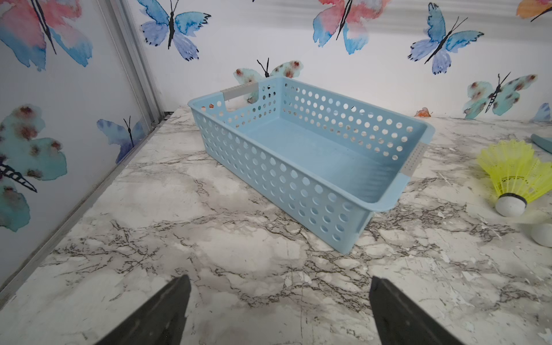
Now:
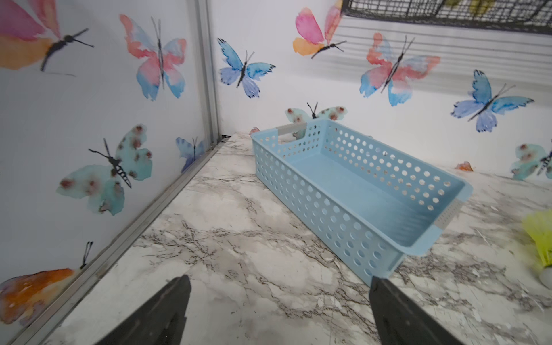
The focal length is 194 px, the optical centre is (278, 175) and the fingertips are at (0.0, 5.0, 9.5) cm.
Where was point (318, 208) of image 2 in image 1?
[275, 176]
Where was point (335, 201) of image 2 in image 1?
[292, 165]
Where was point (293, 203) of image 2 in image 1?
[250, 176]
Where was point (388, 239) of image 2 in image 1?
[353, 198]
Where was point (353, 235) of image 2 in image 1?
[316, 200]
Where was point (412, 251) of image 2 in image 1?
[379, 207]
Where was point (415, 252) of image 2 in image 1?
[382, 207]
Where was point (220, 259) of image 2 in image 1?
[165, 258]
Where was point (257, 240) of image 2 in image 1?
[210, 226]
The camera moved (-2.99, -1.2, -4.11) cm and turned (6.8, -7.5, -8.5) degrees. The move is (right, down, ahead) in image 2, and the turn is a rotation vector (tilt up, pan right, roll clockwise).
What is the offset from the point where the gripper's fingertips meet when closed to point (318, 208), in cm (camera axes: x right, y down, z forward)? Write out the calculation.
In image 1: (275, 176)
Lens distortion: small
With the camera's turn undone = (275, 176) rotated by (-6.8, 7.5, 8.5) degrees = (299, 201)
Parallax in x = 299 - 318 = -19 px
Pixels from centre = 299 - 278 = 21 px
Depth = (focal length · move right - pixels from centre · move ahead) / parallax = (194 · (-2.99) - 21 · (-4.11)) / (-19) = (-580.06 - (-86.31)) / (-19) = -493.75 / (-19) = 26.0 cm
Right of the camera ≈ 5.3 cm
Down from the camera ≈ 4.1 cm
Offset = (right, down, depth) - fingertips = (5.3, 4.1, 26.0) - (0.0, 5.0, 9.5) = (5.3, -0.9, 16.5) cm
Would the fingertips close on that exact spot? no
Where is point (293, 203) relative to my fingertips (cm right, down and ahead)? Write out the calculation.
In image 1: (250, 176)
Lens distortion: small
With the camera's turn undone = (250, 176) rotated by (-6.8, 7.5, 8.5) degrees = (274, 197)
Parallax in x = 274 - 293 = -19 px
Pixels from centre = 274 - 278 = -4 px
Depth = (focal length · move right - pixels from centre · move ahead) / parallax = (194 · (-2.99) - (-4) · (-4.11)) / (-19) = (-580.06 - 16.44) / (-19) = -596.5 / (-19) = 31.4 cm
Right of the camera ≈ 2.5 cm
Down from the camera ≈ 4.3 cm
Offset = (right, down, depth) - fingertips = (2.5, 4.3, 31.4) - (0.0, 5.0, 9.5) = (2.5, -0.7, 21.9) cm
Would the fingertips close on that exact spot? no
